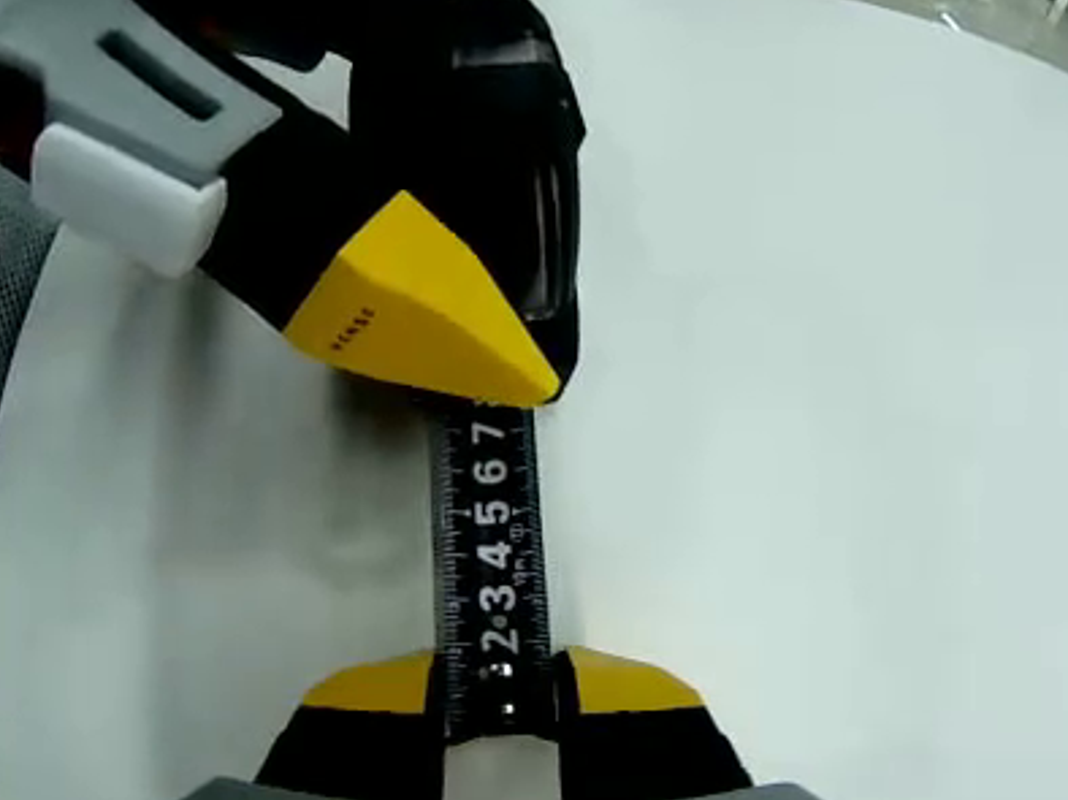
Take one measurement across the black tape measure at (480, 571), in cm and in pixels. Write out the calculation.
Actual size ≈ 2.2 cm
Endpoints: (438, 574), (543, 568)
Size in pixels = sqrt((543 - 438)^2 + (574 - 568)^2) = 105 px
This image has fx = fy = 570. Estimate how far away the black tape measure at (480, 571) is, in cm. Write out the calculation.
Distance from the camera = focal length * actual size / size in pixels = 570 * 2.2 / 105 = 11.9 cm
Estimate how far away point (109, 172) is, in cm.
6.5
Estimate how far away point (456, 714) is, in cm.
10.4
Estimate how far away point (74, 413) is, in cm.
15.9
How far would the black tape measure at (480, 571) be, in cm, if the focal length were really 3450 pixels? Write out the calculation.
Distance from the camera = focal length * actual size / size in pixels = 3450 * 2.2 / 105 = 72.3 cm
